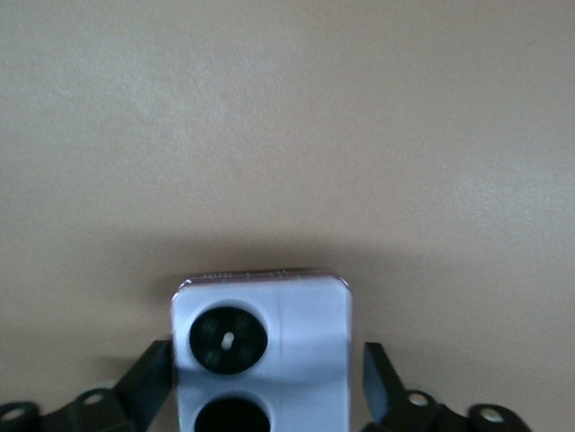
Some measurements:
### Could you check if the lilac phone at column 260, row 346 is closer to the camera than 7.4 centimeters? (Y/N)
N

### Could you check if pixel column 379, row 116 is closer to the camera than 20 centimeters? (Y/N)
Y

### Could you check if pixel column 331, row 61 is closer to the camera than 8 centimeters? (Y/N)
N

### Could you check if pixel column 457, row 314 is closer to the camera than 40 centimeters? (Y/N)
Y

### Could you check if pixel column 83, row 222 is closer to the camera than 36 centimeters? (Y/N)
Y

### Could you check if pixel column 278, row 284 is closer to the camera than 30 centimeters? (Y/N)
Y

